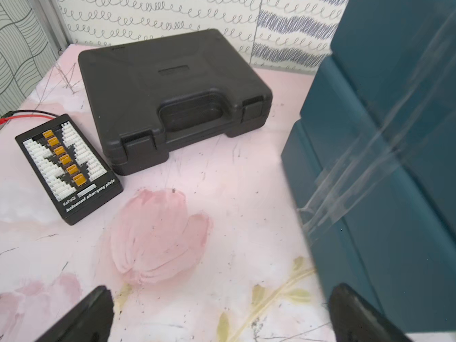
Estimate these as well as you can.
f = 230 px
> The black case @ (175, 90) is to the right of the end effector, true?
no
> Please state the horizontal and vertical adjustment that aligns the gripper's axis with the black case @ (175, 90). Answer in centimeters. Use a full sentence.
The in-plane displacement from the gripper axis to the black case @ (175, 90) amounts to 6.0 centimetres to the left and 3.7 centimetres up.
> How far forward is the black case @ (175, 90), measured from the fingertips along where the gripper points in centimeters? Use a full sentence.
Along where the gripper points, the separation between its tips and the black case @ (175, 90) is 24.8 centimetres.
